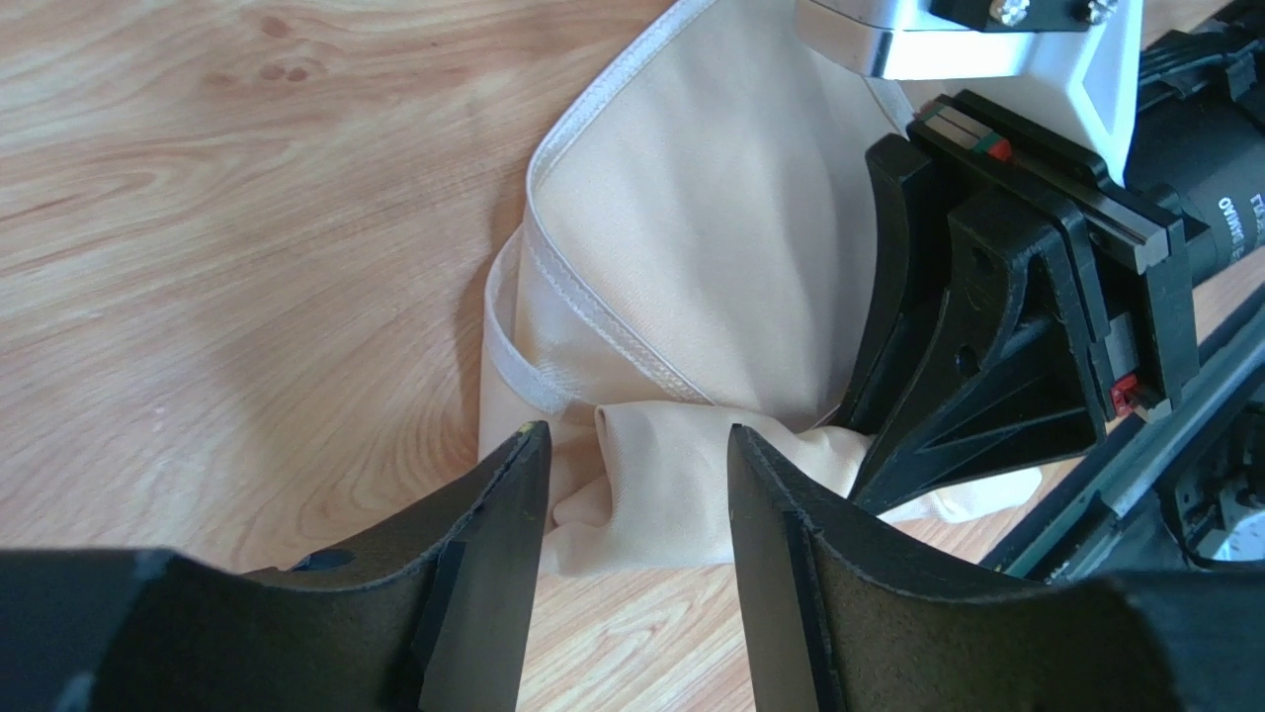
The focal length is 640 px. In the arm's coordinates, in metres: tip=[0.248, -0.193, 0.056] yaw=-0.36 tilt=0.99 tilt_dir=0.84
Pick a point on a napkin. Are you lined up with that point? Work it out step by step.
Napkin: at (668, 482)
Going straight down, the gripper lands at: (567, 428)
Offset right in the image ≈ 0.021 m
Offset up in the image ≈ -0.013 m
Image right, in the arm's axes = (cos(yaw), sin(yaw)) = (cos(-0.36), sin(-0.36)) = (0.936, -0.352)
Image up, in the arm's axes = (-sin(yaw), cos(yaw)) = (0.352, 0.936)
Move = offset right × image right + offset up × image up = 0.021 × (0.936, -0.352) + (-0.013) × (0.352, 0.936) = (0.015, -0.020) m
New position = tip + move = (0.248, -0.193) + (0.015, -0.020) = (0.263, -0.213) m
Distance to move = √(0.015² + (-0.020)²) = 0.025 m
Lined up (within 0.02 m)? 0.025 ≥ 0.02, so no
